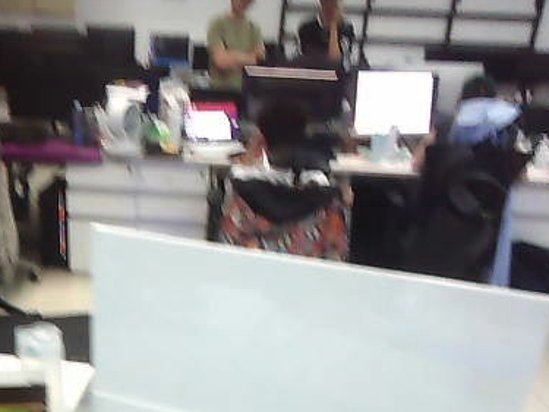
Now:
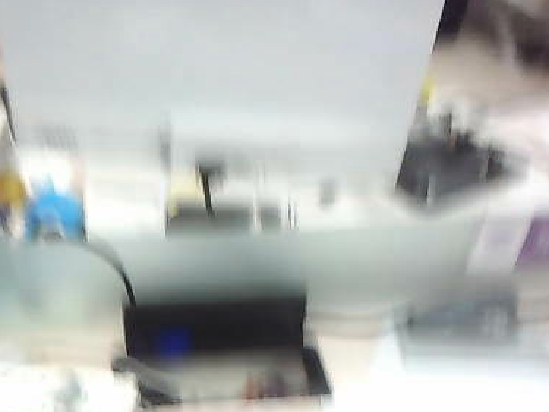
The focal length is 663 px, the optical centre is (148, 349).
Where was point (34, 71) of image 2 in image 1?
[123, 367]
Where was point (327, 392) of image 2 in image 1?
out of view
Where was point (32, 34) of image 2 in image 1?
[127, 338]
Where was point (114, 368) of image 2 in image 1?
out of view
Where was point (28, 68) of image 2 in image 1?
[118, 364]
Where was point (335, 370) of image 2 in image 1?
out of view
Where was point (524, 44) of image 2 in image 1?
out of view
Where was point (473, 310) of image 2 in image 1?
out of view
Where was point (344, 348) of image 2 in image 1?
out of view
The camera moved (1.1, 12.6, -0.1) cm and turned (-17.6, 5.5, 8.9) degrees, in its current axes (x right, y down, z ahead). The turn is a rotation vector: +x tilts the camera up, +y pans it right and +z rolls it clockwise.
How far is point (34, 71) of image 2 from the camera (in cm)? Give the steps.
Same point in image 1: (123, 367)
Lens distortion: small
Corrected for the turn = (123, 367) rotated by (17.6, -5.5, -8.9) degrees = (43, 167)
Parallax in y = 167 - 71 = 96 px
Pixels from centre = 167 - 349 = -182 px
Depth = (focal length * move down - pixels from centre * move ahead) / parallax = (663 * 12.6 - (-182) * (-0.1)) / 96 = (8353.8 - 18.2) / 96 = 8335.6 / 96 = 86.8 cm
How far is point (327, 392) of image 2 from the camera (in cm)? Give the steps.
Same point in image 1: out of view, so can't triangulate
Estimated depth ≈ 79.4 cm
